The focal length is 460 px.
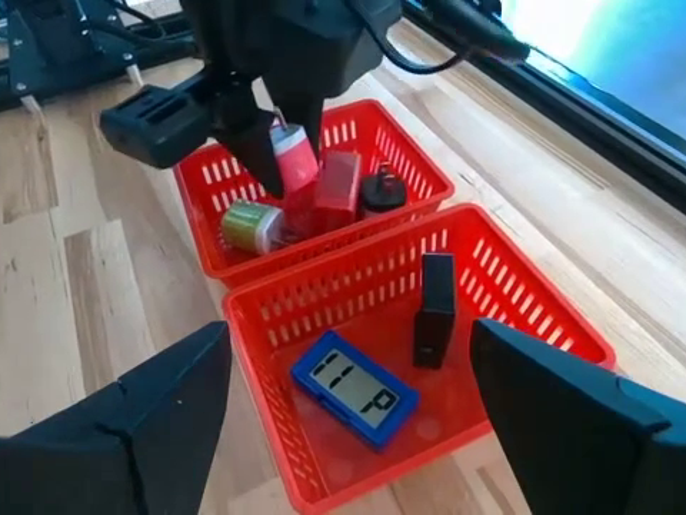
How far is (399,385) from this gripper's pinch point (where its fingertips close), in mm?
145

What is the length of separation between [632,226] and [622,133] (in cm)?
8.6

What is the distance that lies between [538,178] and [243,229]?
9.03 inches

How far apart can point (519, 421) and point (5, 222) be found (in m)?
0.407

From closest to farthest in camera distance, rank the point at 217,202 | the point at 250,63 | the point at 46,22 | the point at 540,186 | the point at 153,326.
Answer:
the point at 250,63 → the point at 153,326 → the point at 217,202 → the point at 540,186 → the point at 46,22

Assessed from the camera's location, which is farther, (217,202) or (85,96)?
(85,96)

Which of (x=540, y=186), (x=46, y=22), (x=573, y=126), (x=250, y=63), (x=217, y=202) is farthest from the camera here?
(x=46, y=22)

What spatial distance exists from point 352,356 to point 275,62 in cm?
15.9

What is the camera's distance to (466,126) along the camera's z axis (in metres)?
0.410

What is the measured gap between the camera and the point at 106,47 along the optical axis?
1.548ft

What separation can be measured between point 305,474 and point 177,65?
1.501 feet

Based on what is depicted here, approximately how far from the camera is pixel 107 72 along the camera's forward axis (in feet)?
1.516

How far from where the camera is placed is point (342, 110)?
33.2 cm

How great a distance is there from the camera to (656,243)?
0.321 metres

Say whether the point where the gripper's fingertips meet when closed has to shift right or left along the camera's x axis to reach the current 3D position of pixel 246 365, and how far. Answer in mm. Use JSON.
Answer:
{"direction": "left", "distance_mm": 48}

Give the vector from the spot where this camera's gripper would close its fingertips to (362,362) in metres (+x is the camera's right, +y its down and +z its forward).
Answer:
(0.006, 0.039, 0.144)

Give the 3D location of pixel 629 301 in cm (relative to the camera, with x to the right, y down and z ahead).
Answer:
(17.5, 2.7, 29.3)

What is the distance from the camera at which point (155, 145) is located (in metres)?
0.200

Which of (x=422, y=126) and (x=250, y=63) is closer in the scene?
(x=250, y=63)

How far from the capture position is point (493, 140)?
1.299 feet

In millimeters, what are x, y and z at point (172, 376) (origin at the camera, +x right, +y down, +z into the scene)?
(-28, 19, 73)

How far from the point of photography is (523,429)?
87 millimetres

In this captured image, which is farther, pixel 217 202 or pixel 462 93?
pixel 462 93

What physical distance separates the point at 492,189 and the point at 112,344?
0.291m

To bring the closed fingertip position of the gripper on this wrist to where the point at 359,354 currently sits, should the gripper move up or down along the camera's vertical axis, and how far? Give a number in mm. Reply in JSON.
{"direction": "down", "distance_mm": 35}

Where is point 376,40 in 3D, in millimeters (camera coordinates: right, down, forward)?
(15, -99, 212)

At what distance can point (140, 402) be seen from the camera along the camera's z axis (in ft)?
0.212
